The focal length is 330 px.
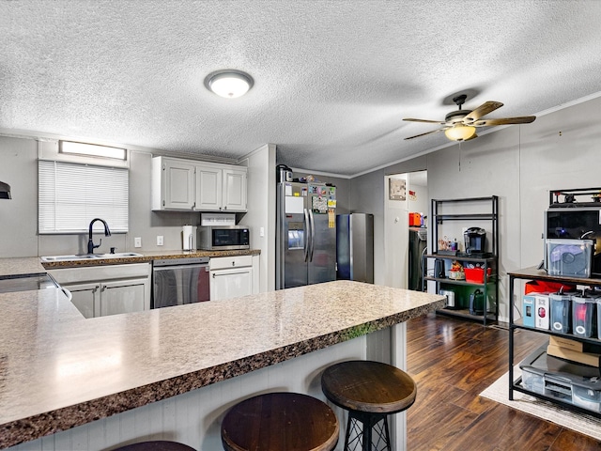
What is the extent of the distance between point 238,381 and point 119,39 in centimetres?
212

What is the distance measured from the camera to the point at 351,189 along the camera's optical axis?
657 cm

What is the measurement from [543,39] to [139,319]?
333 centimetres

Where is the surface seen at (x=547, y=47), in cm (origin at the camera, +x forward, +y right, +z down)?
(267, 201, -145)

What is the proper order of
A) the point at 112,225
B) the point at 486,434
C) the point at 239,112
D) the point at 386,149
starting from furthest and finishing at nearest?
the point at 386,149
the point at 112,225
the point at 239,112
the point at 486,434

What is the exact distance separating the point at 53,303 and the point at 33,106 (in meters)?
2.24

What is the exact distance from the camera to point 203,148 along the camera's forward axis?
4223 millimetres

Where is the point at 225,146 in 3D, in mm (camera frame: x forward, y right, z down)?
(4195, -954, -1014)

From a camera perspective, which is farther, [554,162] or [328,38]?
[554,162]

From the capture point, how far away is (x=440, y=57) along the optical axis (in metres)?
2.61

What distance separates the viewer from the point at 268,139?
407 centimetres

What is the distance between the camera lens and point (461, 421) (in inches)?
85.4

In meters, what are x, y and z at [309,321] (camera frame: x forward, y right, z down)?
(1.15, 0.03, 0.34)

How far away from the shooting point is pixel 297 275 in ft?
14.5

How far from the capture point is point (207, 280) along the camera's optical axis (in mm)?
3824

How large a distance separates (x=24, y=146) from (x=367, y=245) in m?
4.77

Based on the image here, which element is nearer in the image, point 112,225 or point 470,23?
point 470,23

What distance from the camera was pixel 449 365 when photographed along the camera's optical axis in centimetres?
302

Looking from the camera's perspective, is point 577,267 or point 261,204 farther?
point 261,204

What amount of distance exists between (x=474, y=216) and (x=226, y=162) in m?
3.67

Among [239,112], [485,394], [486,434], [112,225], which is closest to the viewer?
[486,434]

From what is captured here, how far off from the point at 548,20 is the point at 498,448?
2.85 metres

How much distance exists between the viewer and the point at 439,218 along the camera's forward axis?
17.0 ft
